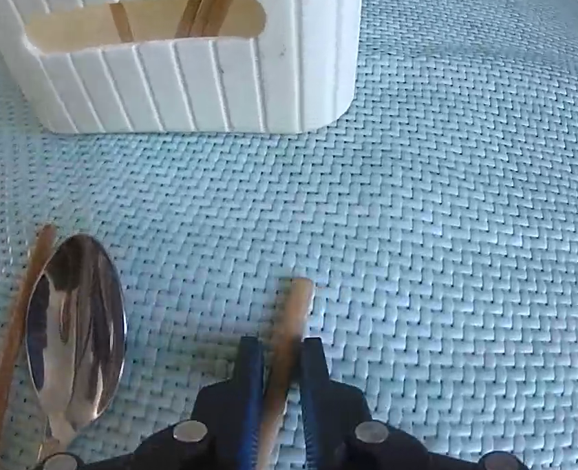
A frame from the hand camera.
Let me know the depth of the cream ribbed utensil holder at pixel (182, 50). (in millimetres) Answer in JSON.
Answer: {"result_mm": 133}
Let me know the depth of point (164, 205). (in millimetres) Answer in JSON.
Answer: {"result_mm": 156}
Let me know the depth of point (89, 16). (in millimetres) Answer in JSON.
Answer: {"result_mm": 119}
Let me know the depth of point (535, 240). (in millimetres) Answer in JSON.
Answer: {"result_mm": 143}
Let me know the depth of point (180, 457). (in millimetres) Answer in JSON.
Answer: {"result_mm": 69}
